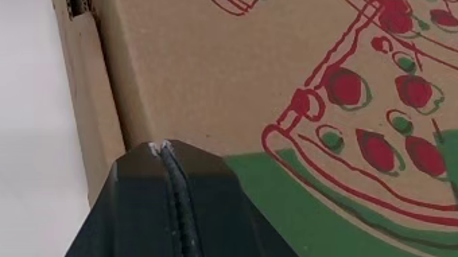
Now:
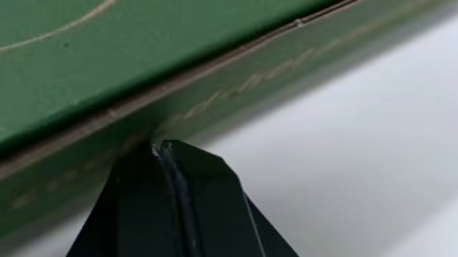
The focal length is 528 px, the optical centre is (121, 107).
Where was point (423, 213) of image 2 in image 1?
out of view
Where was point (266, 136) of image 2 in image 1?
out of view
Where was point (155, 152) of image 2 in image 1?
on the gripper
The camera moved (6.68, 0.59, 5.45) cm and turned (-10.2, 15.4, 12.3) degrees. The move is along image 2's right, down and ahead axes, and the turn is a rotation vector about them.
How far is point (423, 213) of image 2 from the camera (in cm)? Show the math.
Match in image 1: out of view, so can't triangulate
Estimated depth ≈ 13.9 cm
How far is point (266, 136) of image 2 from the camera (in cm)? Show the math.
Match in image 1: out of view, so can't triangulate
Estimated depth ≈ 13.8 cm
